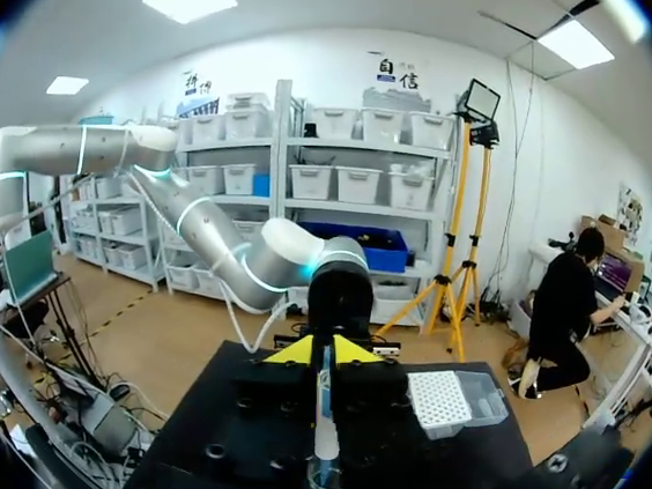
Is point (204, 361) nearer the camera than point (343, 105), or is it the reverse?
(1) point (343, 105) (2) point (204, 361)
2
Range to point (372, 57)?
(1) 1.66 m (2) 4.62 m (3) 2.77 m (4) 7.71 m
1
As seen in the photo, which lies farther from the camera: point (216, 402) or point (215, 199)?
(1) point (215, 199) (2) point (216, 402)
1
Distance between point (372, 57) and point (204, 361) please
(1) 5.65 m (2) 2.72 m
2
Find out if point (398, 227) is farther than 3 m from the camera
(1) Yes (2) No
2
How far is point (287, 319) from me, looking through this camera?
(1) 3.79 m (2) 1.84 m (3) 7.82 m
2
